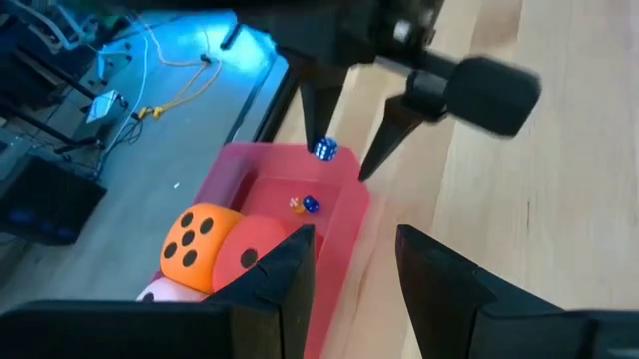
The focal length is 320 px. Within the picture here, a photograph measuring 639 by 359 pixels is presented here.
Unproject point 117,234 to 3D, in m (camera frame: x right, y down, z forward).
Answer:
(-1.345, 0.343, 2.102)

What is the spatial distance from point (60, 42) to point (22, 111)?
0.832 meters

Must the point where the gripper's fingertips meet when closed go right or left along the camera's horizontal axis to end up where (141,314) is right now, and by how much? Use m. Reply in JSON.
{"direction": "left", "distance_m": 0.030}

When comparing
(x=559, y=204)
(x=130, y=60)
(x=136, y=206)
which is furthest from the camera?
(x=130, y=60)

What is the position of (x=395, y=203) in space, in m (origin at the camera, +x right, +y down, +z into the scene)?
(0.073, 0.021, 0.322)

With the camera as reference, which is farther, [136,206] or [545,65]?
[136,206]

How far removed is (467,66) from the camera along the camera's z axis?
16.1cm

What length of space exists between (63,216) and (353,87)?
8.776 feet

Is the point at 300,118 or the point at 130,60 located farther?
the point at 130,60

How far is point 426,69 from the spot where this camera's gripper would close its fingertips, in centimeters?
11.8

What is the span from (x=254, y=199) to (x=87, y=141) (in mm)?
3370

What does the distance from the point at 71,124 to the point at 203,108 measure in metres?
1.829

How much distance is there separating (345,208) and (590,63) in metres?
0.273

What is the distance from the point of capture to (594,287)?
22.0 centimetres

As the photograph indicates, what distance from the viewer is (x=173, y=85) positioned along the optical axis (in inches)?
116.38

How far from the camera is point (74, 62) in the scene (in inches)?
132.17

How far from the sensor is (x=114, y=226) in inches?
85.26

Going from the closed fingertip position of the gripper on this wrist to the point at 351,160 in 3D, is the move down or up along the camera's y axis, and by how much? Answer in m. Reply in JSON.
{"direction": "up", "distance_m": 0.041}

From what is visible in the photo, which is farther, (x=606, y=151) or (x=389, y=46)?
(x=606, y=151)

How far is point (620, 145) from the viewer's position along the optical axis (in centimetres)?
25.9

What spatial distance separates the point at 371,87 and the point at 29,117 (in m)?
3.676

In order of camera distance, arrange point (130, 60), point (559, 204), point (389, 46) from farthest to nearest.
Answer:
point (130, 60) > point (559, 204) > point (389, 46)

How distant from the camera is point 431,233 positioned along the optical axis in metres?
0.290

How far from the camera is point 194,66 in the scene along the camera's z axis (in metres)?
2.967

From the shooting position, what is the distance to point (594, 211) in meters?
0.243

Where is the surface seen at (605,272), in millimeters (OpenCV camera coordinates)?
(196, 62, 221)

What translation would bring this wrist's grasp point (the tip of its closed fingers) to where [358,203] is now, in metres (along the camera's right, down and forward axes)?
(0.026, 0.002, 0.210)
